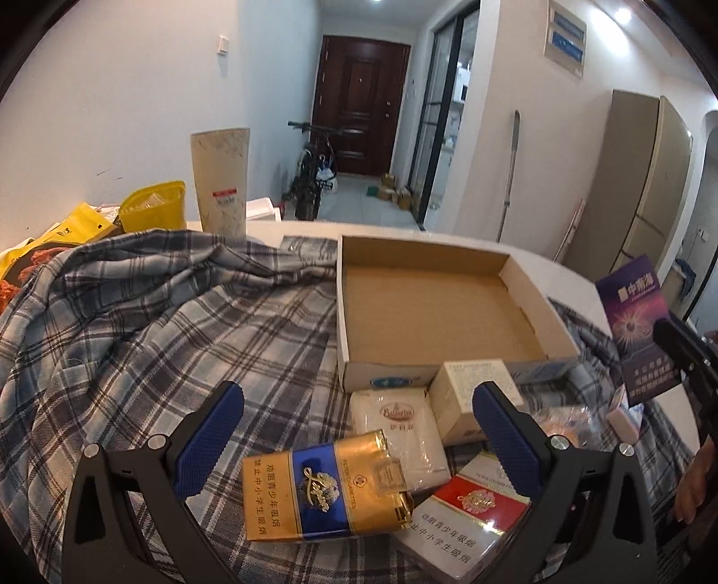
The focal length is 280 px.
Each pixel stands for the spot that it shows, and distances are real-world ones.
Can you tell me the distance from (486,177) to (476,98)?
48.0 cm

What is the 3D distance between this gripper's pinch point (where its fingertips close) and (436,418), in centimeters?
8.4

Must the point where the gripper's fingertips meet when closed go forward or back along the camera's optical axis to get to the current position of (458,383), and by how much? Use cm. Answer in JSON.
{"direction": "forward", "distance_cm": 3.3}

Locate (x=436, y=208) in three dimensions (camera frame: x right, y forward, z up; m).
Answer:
(0.799, 2.631, 0.965)

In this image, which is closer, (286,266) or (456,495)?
(456,495)

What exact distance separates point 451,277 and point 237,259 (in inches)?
10.30

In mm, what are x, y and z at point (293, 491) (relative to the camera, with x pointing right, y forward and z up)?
(-34, 116, -97)

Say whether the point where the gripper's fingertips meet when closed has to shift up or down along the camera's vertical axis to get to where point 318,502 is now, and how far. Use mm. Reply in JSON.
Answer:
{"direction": "down", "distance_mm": 64}

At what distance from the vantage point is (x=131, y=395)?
0.15 metres

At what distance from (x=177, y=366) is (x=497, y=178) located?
5.314 ft

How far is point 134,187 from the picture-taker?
1.775ft

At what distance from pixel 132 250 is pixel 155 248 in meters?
0.03

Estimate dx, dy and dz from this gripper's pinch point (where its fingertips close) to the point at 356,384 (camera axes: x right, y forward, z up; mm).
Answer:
(-2, 65, -25)

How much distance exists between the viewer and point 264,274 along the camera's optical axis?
0.29 meters

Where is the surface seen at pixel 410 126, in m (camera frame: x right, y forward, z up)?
(0.634, 2.818, 2.151)

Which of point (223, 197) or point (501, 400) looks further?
point (223, 197)

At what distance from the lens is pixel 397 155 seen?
133.16 inches

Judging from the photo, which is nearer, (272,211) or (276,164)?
(272,211)

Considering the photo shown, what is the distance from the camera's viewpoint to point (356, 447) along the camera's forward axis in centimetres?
13.1

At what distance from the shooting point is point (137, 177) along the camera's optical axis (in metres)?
0.54

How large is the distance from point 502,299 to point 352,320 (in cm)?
20.3

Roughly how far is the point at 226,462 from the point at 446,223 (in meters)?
1.70

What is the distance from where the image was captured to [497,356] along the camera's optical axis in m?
0.25

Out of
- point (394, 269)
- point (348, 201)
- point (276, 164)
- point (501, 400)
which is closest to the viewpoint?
point (501, 400)

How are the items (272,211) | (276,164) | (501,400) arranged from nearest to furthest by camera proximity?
(501,400), (272,211), (276,164)

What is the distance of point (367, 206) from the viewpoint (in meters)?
2.80

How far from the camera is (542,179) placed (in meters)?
1.26
